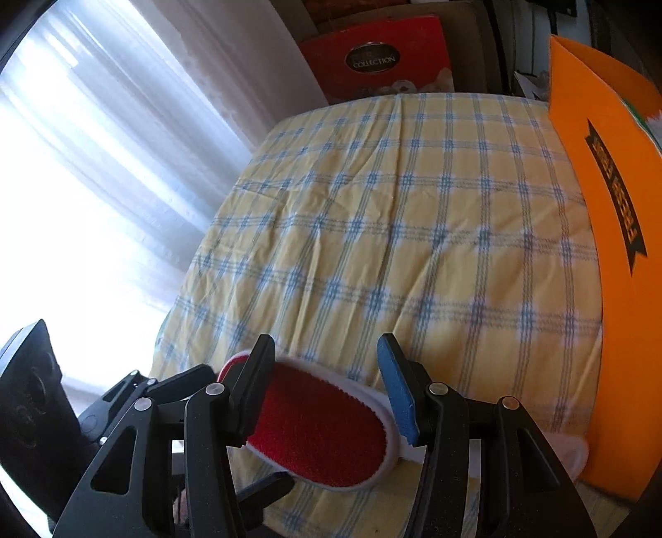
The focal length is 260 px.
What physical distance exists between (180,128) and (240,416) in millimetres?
396

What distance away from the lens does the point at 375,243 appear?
0.159 meters

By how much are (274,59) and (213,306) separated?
1.389ft

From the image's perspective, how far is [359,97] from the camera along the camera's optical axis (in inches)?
19.18

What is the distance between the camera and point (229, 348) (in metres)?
0.170

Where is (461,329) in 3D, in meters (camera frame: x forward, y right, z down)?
(0.115, 0.071, 0.028)

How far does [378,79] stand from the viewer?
1.406 feet

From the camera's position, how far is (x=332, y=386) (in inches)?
4.23

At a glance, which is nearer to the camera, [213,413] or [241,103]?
[213,413]

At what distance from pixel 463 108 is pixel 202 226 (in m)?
0.444

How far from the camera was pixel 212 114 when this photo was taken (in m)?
0.284

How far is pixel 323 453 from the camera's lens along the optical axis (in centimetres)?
8.9

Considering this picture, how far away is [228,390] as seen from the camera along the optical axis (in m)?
0.073

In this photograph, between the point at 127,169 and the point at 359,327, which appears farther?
the point at 127,169

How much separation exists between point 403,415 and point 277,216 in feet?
0.594

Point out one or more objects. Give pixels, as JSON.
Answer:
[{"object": "orange box", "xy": [612, 248]}]

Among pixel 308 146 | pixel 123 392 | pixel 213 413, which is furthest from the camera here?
pixel 308 146

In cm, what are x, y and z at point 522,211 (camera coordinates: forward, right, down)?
(12.3, 12.7, -4.0)
